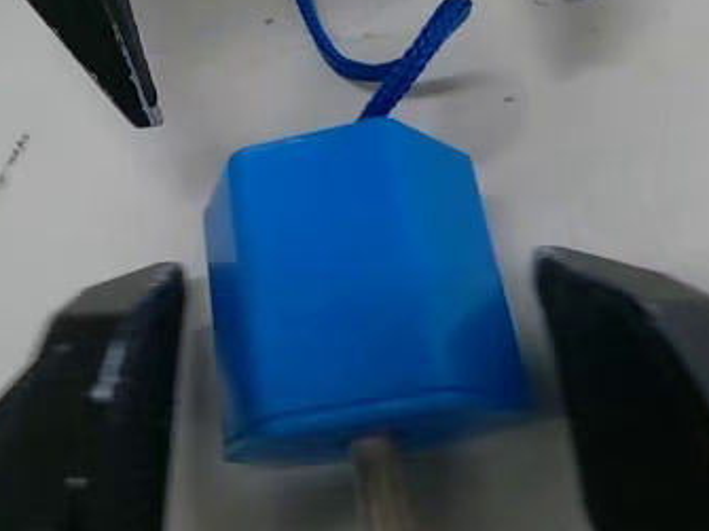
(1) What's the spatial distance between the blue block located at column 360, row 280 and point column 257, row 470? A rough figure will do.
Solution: approx. 3cm
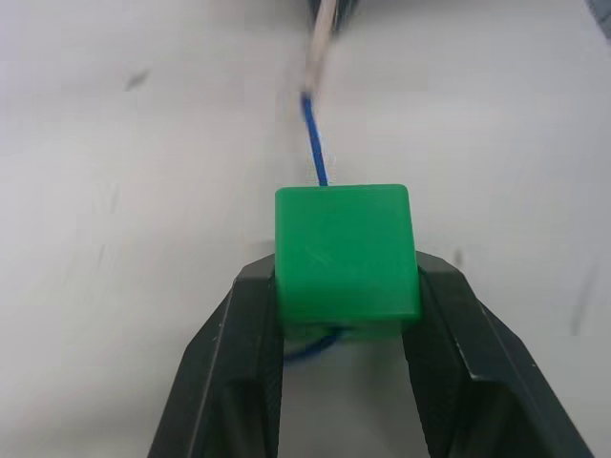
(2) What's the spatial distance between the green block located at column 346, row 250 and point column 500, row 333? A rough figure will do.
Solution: approx. 3cm
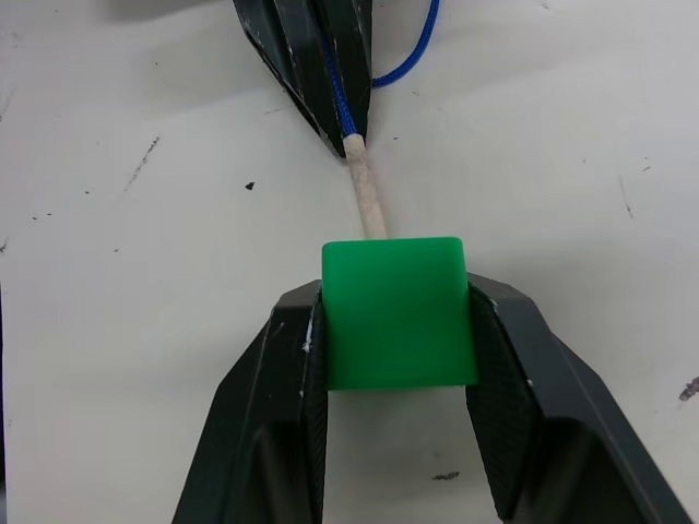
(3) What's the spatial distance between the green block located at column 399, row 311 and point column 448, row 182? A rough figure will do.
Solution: approx. 5cm
